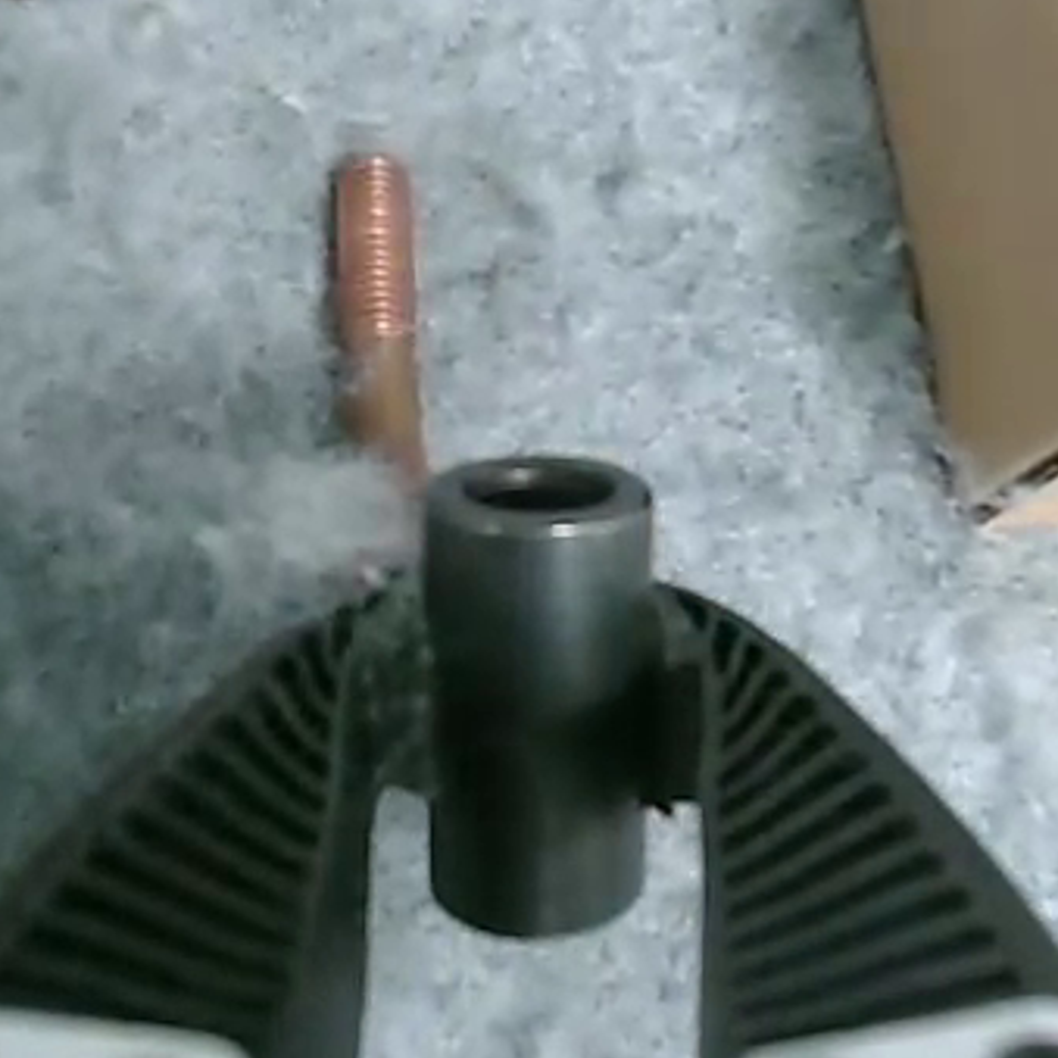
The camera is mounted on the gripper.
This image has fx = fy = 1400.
1. How long is the black sleeve please? No need to be exact.
4 centimetres
2. I need the width of the black sleeve. No need to be exact.
2 centimetres
3. Out of the black sleeve and the copper bolt, which one is the farther away?
the copper bolt
